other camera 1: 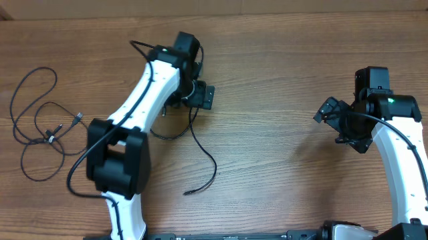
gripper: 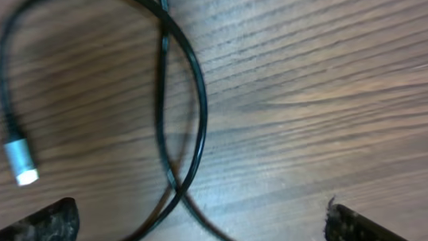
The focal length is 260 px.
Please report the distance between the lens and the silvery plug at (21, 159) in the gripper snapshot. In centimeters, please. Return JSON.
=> {"answer_cm": 15.0}
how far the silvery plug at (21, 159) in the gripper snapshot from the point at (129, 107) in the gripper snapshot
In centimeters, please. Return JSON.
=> {"answer_cm": 7.2}
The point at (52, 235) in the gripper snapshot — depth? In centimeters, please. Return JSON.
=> {"answer_cm": 7.7}
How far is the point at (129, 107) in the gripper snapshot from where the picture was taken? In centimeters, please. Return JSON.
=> {"answer_cm": 15.5}
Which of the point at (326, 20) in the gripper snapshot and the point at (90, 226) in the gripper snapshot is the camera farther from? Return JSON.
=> {"answer": "point at (90, 226) in the gripper snapshot"}
